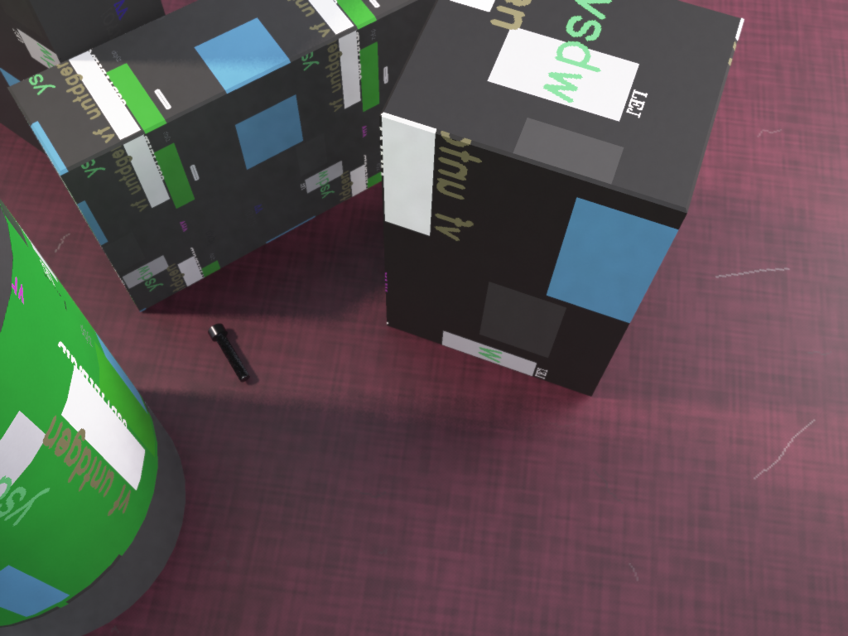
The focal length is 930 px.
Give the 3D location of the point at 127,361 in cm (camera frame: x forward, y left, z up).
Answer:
(33.4, 10.7, -1.6)

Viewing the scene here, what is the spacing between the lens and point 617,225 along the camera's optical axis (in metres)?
0.235

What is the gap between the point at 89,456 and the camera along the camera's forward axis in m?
0.221

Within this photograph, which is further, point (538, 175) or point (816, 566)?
point (816, 566)

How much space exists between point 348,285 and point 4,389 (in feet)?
0.602

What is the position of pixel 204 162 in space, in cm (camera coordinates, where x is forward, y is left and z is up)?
(29.5, 7.0, 4.9)

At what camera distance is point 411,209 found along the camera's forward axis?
10.41 inches

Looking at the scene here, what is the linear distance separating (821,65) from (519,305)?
0.208 m

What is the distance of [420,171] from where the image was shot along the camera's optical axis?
0.806ft

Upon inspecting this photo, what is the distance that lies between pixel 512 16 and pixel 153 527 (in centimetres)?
18.1

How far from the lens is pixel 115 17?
0.947ft

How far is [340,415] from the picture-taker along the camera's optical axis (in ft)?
1.074

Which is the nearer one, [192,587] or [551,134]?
[551,134]

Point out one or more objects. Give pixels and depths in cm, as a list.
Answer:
- box (544, 172): 22.7 cm

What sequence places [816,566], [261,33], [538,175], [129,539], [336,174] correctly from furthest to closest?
[336,174]
[816,566]
[261,33]
[129,539]
[538,175]

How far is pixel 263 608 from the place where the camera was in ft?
0.980

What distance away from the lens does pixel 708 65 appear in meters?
0.239

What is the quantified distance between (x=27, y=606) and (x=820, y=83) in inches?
14.17
